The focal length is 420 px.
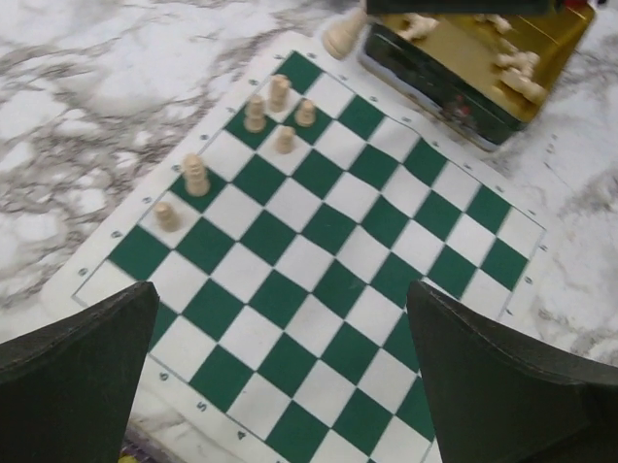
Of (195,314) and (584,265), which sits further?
(584,265)

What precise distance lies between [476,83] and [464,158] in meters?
0.087

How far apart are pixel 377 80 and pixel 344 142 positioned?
3.15 inches

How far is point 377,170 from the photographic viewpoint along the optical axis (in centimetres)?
38.6

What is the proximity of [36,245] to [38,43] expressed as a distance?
0.188 m

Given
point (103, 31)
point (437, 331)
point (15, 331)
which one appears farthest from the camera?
point (103, 31)

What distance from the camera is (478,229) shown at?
38.8 centimetres

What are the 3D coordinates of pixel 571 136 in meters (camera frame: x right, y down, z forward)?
(0.271, -0.098, 0.437)

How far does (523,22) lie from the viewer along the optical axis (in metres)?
0.466

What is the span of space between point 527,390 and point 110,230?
0.329m

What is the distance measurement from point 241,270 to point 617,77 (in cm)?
46.5

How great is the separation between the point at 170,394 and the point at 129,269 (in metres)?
0.101

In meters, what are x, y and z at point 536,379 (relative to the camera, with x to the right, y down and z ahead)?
(0.038, 0.024, 0.069)

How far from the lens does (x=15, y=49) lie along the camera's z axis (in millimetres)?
366

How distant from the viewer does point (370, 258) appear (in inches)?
14.27

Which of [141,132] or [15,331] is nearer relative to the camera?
[15,331]

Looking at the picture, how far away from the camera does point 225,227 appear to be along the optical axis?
1.148 feet

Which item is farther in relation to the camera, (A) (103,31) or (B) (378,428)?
(A) (103,31)

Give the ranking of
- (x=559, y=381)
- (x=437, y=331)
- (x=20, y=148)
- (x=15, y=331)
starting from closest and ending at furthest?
(x=559, y=381), (x=437, y=331), (x=15, y=331), (x=20, y=148)

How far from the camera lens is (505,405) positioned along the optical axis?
79mm

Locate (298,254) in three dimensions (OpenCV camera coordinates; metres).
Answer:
(-0.009, 0.020, 0.353)

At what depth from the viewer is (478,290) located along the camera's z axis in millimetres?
371

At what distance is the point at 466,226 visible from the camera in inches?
15.22
